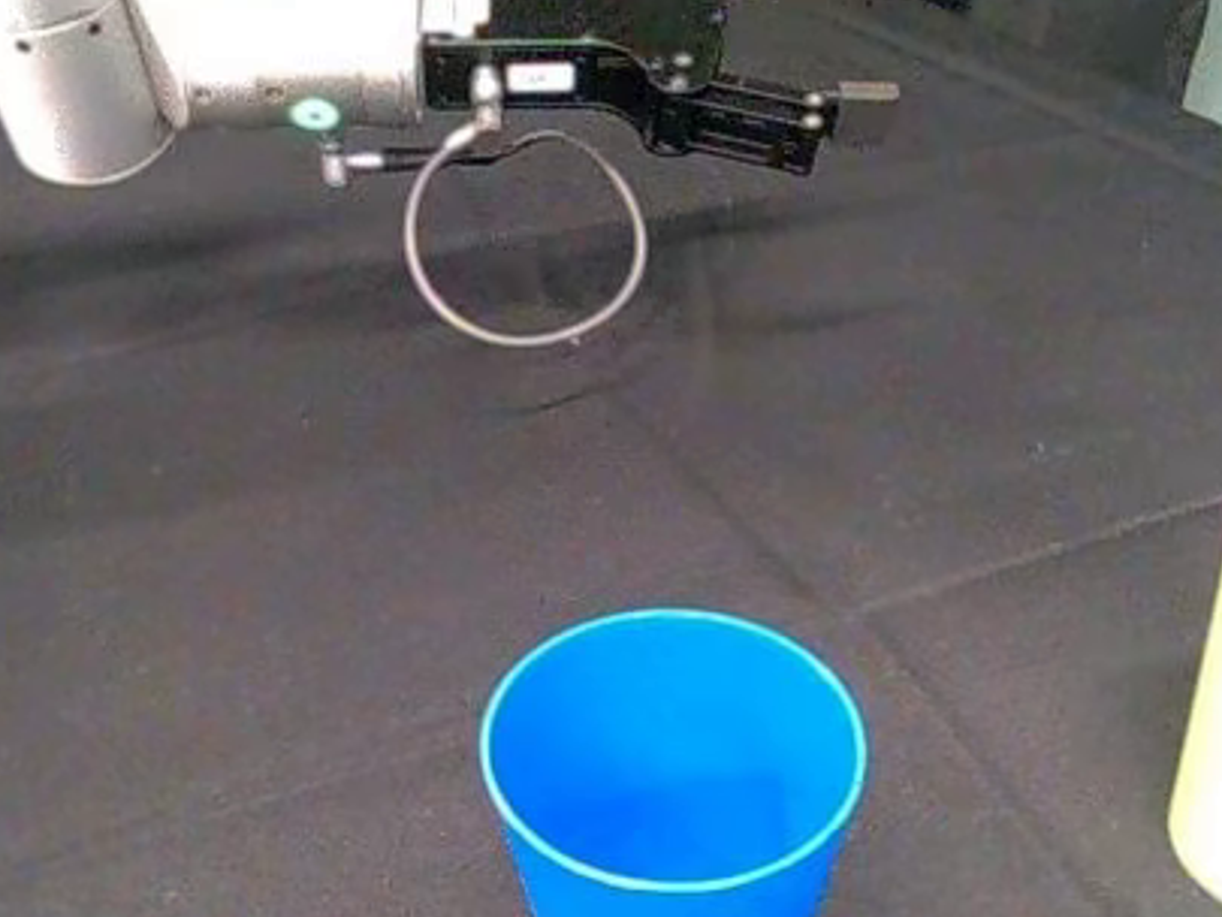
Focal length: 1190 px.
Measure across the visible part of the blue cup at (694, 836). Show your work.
True span ≈ 5.8 cm
Opposite edges: (529, 894), (862, 779)
Apparent span = √((862 - 529)² + (894 - 779)²) = 352 px
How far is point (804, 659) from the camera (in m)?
0.211
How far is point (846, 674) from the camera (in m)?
0.319
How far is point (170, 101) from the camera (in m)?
0.383
